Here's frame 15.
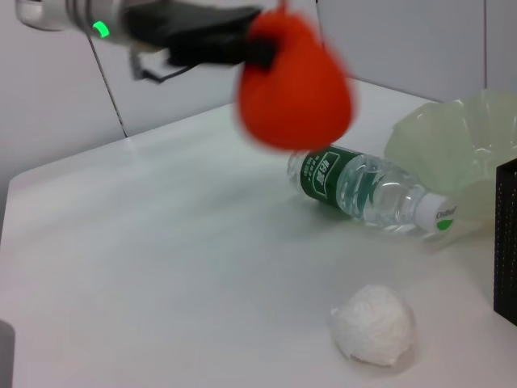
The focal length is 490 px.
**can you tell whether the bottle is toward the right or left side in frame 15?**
right

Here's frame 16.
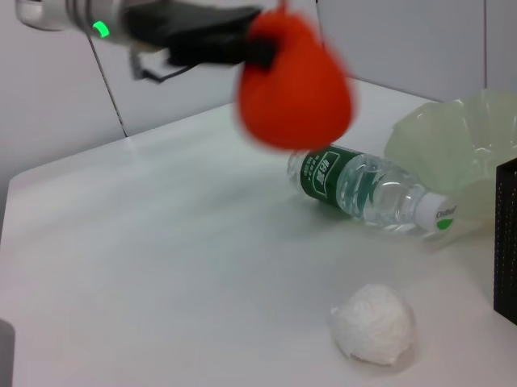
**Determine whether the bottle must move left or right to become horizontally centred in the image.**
left

